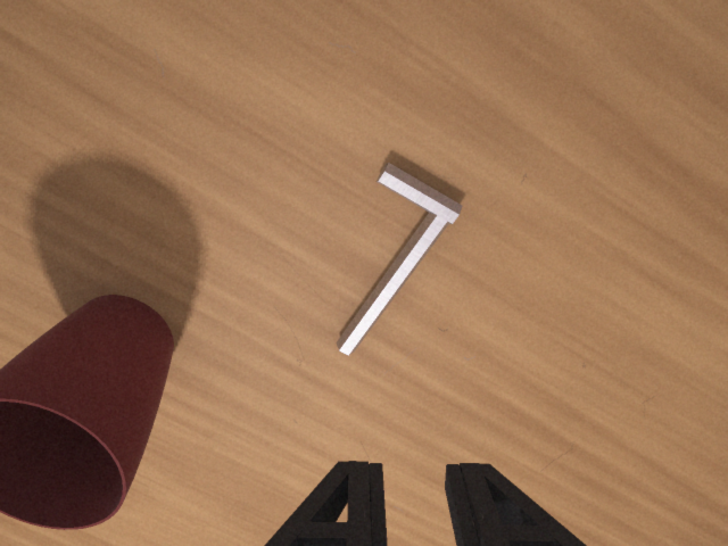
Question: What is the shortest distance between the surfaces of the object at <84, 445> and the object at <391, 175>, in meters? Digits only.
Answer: 0.061

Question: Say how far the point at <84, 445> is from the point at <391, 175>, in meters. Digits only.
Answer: 0.146

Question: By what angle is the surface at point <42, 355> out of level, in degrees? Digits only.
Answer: 84

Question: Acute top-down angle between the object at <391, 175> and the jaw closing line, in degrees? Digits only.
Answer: 62

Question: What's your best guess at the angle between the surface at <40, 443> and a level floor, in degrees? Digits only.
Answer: 83

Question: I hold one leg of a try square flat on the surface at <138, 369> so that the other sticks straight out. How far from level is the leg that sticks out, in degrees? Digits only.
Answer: 8

